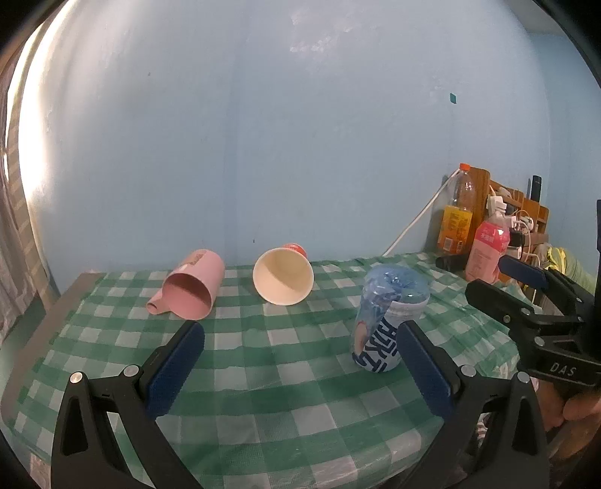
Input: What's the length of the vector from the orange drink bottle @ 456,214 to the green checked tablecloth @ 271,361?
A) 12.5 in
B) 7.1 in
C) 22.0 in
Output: C
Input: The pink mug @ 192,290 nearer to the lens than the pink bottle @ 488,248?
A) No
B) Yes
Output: B
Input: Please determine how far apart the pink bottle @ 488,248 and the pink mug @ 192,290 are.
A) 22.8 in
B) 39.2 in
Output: A
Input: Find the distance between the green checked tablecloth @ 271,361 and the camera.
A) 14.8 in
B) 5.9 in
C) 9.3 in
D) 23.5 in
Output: C
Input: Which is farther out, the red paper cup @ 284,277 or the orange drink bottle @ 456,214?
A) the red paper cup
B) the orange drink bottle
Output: B
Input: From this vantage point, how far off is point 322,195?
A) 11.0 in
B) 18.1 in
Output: B
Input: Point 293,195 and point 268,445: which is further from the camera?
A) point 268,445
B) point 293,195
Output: B
